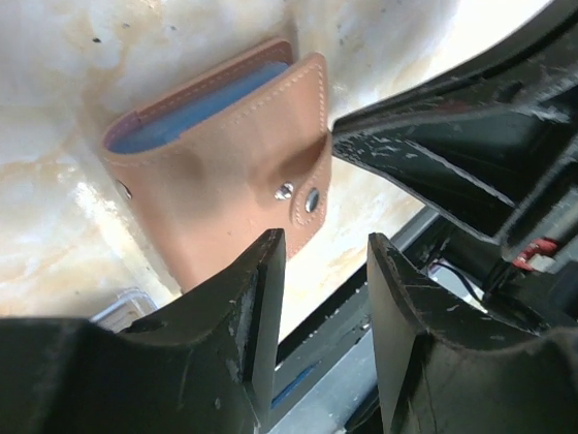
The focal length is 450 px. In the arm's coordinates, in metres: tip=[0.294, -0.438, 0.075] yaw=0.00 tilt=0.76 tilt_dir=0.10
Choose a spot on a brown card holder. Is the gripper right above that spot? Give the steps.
Brown card holder: pixel (223, 178)
Going straight down, the gripper lands at: (260, 190)
Offset right in the picture ≈ -0.014 m
Offset up in the picture ≈ 0.016 m
Picture right, in the arm's axes = (cos(yaw), sin(yaw)) = (cos(0.00), sin(0.00)) = (1.000, 0.000)
Picture up, in the arm's axes = (-sin(yaw), cos(yaw)) = (0.000, 1.000)
Move = offset right × picture right + offset up × picture up = -0.014 × (1.000, 0.000) + 0.016 × (0.000, 1.000) = (-0.014, 0.016) m
Target = tip + move = (0.294, -0.438) + (-0.014, 0.016) = (0.280, -0.422) m
Length of the move = √((-0.014)² + 0.016²) = 0.021 m
Lined up (within 0.02 m)? 0.021 ≥ 0.02, so no
